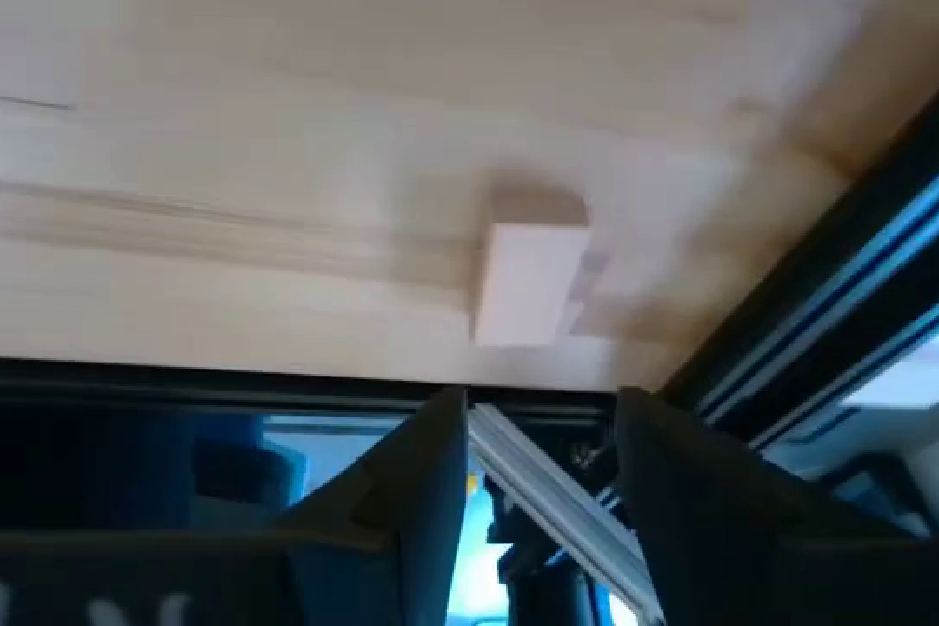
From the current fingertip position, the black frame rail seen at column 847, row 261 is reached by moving 4.3 inches to the right, 0.2 inches up and 3.6 inches forward.
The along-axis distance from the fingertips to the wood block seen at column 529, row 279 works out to 3.8 inches.
